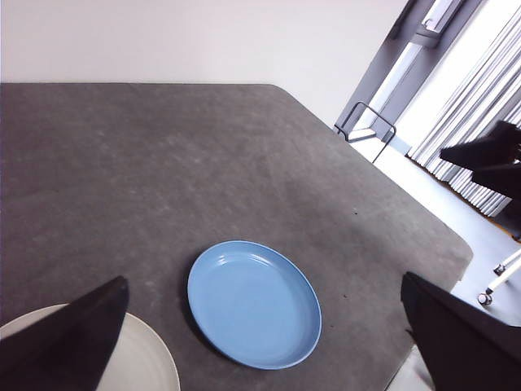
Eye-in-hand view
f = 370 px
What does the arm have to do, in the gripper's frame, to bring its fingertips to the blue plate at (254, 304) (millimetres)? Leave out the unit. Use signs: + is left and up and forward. (19, -258, 334)
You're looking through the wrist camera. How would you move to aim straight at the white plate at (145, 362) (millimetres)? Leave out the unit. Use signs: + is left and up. (136, -246)
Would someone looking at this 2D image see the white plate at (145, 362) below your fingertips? yes
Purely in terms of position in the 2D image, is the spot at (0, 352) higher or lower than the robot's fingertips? lower
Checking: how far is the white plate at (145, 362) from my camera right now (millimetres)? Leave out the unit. 412
